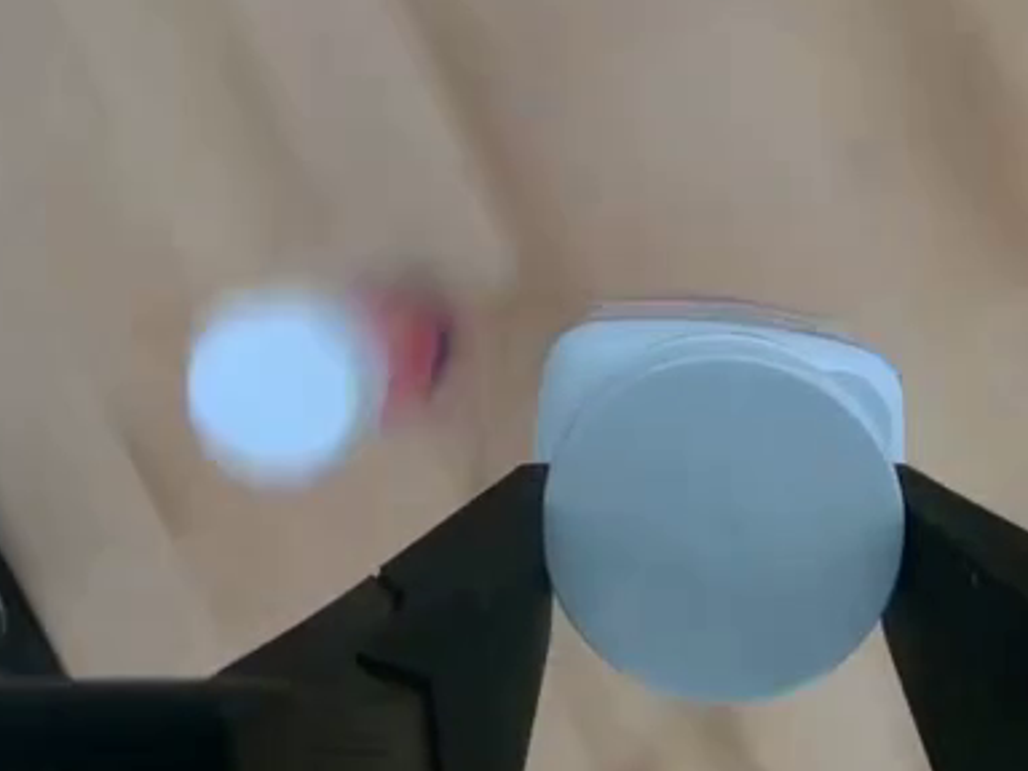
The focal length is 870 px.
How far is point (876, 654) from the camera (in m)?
0.262
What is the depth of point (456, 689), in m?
0.065
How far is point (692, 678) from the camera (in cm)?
9.4
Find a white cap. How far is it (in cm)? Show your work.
Position in the image: (285, 368)
Edge pixels: (188, 388), (384, 388)
Apparent size = 384 - 188 = 196 px
True size ≈ 3.9 cm
Distance = focal length × true size / apparent size = 870 × 3.9 / 196 = 17.3 cm
